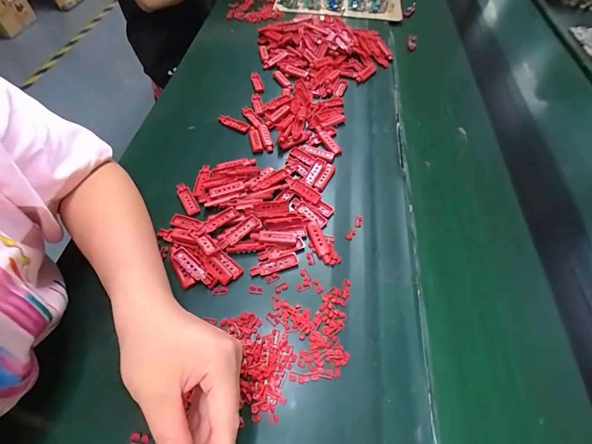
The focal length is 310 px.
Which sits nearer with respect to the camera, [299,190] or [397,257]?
[397,257]

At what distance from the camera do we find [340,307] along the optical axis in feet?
1.06

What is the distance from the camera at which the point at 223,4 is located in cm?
70.0

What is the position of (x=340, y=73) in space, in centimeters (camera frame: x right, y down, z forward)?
(8.2, -27.3, 56.2)

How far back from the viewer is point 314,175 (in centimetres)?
41.8

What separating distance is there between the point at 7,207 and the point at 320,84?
459 mm

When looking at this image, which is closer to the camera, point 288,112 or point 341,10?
point 288,112

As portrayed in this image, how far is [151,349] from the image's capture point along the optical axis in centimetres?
19.4

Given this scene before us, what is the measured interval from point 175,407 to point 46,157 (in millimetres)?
229

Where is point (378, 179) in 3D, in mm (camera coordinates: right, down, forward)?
(113, -58, 422)

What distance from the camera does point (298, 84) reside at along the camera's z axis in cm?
54.3

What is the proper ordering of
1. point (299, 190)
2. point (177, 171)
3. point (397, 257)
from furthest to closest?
point (177, 171) > point (299, 190) > point (397, 257)

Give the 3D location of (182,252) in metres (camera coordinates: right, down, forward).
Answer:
(-0.128, 0.034, 0.346)

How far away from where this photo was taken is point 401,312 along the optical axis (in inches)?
12.74

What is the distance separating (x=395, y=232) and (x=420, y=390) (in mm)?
172

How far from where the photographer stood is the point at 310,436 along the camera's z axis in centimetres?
26.5

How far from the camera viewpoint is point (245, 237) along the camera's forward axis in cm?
36.1

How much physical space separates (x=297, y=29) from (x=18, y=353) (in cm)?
66.4

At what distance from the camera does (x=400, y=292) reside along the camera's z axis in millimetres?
337

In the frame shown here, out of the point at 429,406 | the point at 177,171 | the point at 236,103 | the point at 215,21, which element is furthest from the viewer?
the point at 215,21

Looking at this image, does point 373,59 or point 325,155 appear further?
point 373,59

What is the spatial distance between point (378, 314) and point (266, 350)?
12.0cm

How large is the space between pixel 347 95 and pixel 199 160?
281 mm
